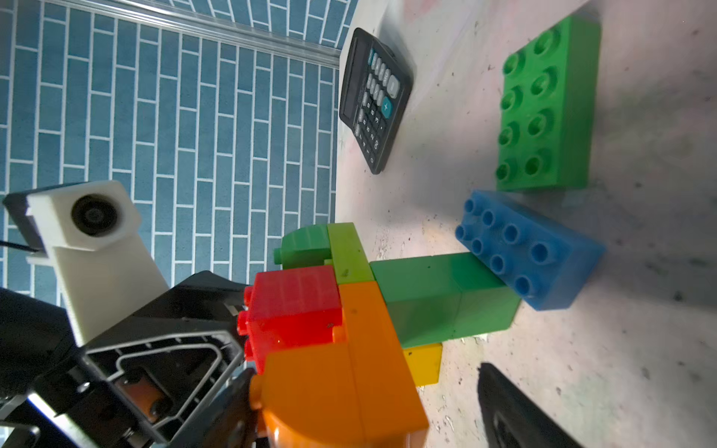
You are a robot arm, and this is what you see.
Query: To tap the blue brick @ column 541, row 257 on the edge nearest to the gripper, which edge should the gripper aim for, right or left as seen by the camera?
Result: left
Query: If the blue brick @ column 541, row 257 and the black calculator were lined up directly in front of the lens without changing how far each is from it, which would stay fully visible, the black calculator or the blue brick @ column 541, row 257?
Result: the blue brick
Query: Measuring horizontal pixel position from the image's left edge, is the black calculator nearer to that edge than the blue brick @ column 541, row 257?
Result: yes
Query: Would the blue brick @ column 541, row 257 need a longer hook than the black calculator to pull it in to the camera?
Result: no
